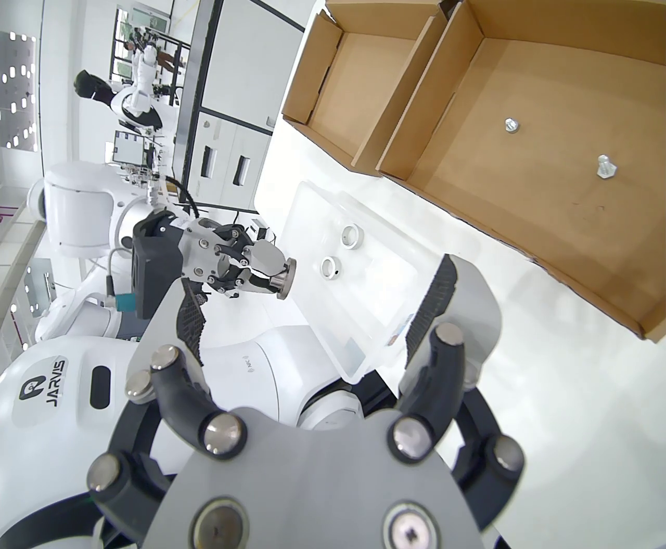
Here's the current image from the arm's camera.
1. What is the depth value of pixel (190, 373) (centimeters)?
7.5 cm from the camera.
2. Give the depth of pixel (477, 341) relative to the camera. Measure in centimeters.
Roughly 7.6 cm.
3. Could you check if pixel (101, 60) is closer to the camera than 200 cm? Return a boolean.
False
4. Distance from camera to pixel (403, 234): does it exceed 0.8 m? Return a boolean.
False
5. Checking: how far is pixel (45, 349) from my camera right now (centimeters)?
Around 34.5 cm.
